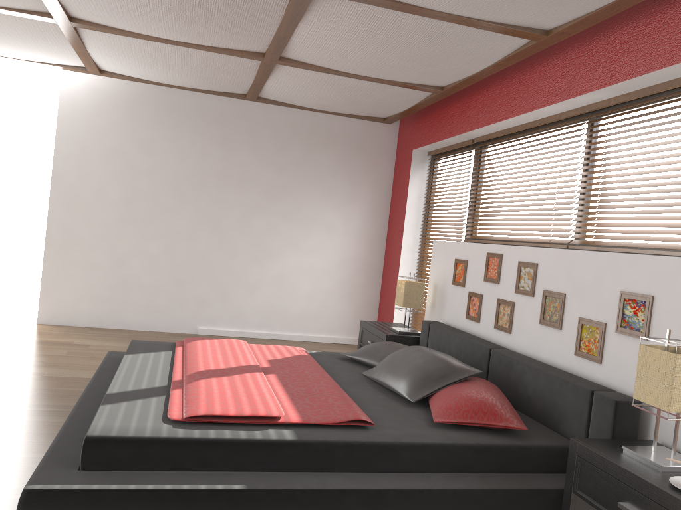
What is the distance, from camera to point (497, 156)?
15.6ft

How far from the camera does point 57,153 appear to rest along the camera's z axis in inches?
220

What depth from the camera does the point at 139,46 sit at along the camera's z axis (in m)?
4.28

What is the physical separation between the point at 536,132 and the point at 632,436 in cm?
237

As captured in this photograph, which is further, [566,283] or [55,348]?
[55,348]

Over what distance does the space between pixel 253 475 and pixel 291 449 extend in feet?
0.57

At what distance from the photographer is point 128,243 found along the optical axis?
19.0 feet

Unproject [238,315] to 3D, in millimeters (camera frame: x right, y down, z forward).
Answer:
(-1055, 622, 6097)

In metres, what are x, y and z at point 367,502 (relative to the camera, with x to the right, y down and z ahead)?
(0.10, 0.93, 2.22)

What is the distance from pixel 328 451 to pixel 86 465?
2.94 ft

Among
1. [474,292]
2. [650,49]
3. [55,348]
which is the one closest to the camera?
[650,49]

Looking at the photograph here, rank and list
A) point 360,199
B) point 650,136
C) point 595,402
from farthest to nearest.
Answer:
point 360,199
point 650,136
point 595,402

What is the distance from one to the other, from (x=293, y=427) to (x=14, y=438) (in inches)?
55.4

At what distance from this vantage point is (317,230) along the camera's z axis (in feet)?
20.5

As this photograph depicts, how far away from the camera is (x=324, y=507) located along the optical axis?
218 cm

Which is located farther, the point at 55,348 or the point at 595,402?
the point at 55,348

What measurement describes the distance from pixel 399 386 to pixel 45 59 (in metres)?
4.09

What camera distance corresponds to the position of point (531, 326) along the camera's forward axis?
349 centimetres

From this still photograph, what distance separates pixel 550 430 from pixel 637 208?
131cm

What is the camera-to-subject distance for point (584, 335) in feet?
9.89

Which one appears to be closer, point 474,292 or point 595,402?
point 595,402

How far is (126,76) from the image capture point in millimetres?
5337

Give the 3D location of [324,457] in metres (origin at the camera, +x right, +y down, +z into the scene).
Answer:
(-0.06, 0.81, 2.35)
